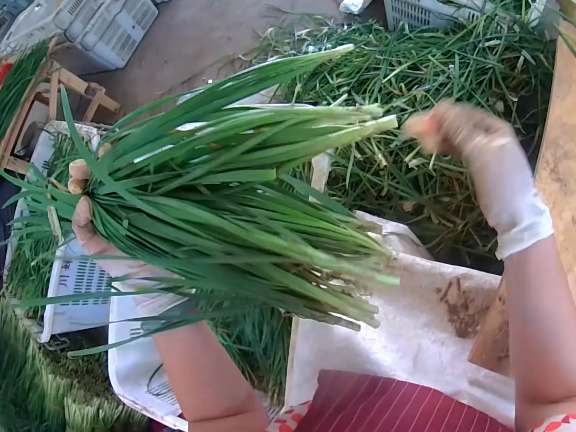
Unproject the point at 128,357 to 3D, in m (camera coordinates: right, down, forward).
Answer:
(-0.406, 0.325, 0.663)

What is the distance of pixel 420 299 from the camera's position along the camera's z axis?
371 millimetres

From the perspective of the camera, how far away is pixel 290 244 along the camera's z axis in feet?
0.650

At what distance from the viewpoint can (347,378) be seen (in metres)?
0.268

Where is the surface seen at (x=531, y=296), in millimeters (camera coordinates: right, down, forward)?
(195, 62, 200)

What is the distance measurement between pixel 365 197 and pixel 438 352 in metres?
0.371

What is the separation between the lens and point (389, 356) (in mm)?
302

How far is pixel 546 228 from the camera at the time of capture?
189 mm

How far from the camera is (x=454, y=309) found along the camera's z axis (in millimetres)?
350

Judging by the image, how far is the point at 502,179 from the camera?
0.200 metres

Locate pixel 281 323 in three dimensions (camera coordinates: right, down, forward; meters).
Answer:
(-0.019, 0.231, 0.675)

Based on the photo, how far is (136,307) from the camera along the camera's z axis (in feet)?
0.876

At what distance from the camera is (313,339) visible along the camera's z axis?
0.384 meters
